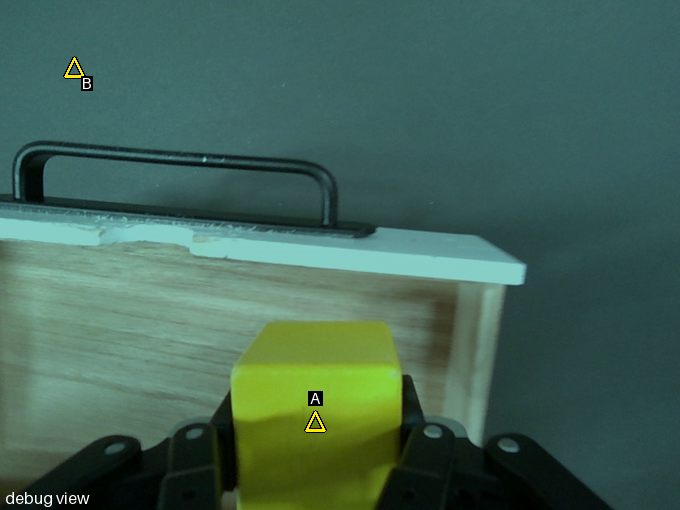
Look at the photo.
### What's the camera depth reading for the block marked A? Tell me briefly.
Approximately 119 mm.

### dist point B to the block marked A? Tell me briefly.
Looks like 363 mm.

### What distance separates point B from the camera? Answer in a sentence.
Point B sits about 333 mm away.

